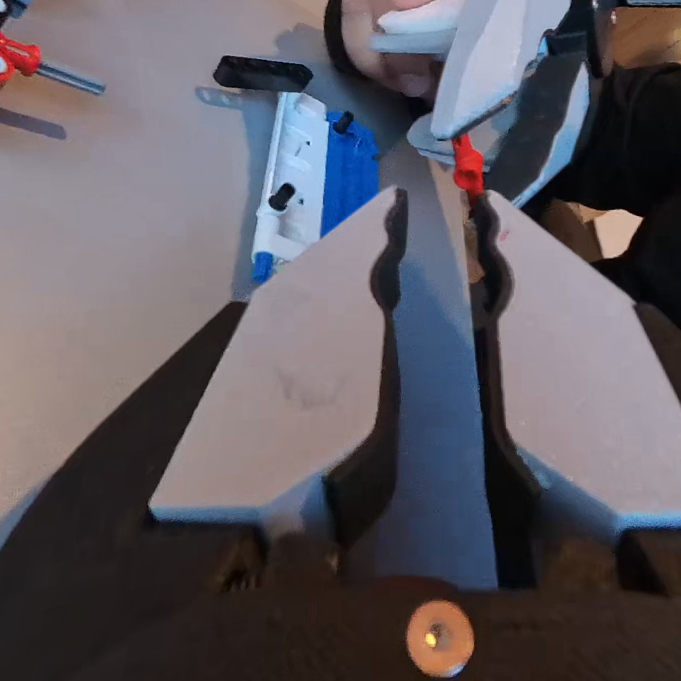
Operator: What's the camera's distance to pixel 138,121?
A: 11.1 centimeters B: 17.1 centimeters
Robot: B
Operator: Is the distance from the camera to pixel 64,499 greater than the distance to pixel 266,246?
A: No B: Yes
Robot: A
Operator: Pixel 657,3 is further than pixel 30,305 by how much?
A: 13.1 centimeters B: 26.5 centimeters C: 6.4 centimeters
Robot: C
